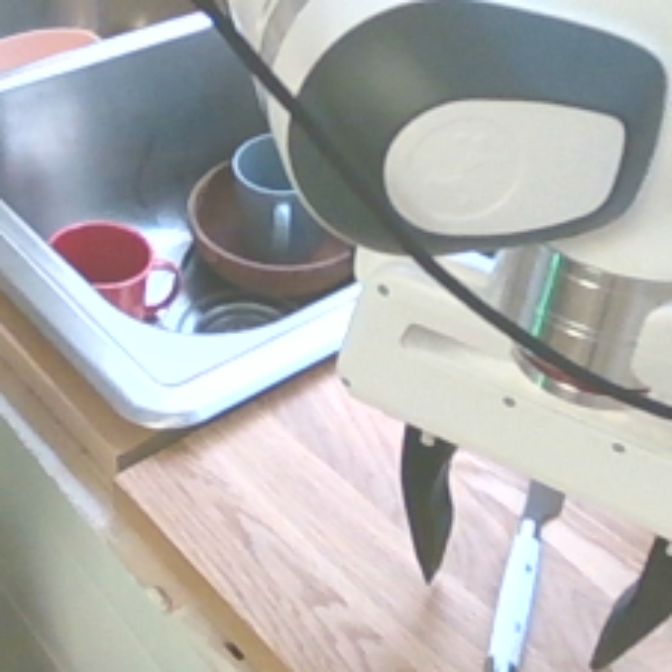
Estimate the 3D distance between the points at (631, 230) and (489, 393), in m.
0.116
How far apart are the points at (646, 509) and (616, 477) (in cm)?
1.6
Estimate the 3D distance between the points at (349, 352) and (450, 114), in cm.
19.6
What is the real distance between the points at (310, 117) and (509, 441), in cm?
20.0
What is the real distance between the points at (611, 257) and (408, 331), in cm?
11.5
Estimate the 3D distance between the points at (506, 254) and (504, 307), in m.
0.021
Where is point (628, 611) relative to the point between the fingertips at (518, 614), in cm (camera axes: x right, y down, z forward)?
3.2, -1.8, -5.3
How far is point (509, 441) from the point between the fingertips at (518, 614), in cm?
11.4
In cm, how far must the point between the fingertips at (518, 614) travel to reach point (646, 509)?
11.6
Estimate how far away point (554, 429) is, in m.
0.456
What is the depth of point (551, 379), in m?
0.430
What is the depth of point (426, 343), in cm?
47.7
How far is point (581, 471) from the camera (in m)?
0.457
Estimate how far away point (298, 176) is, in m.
0.347
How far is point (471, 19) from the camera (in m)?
0.319
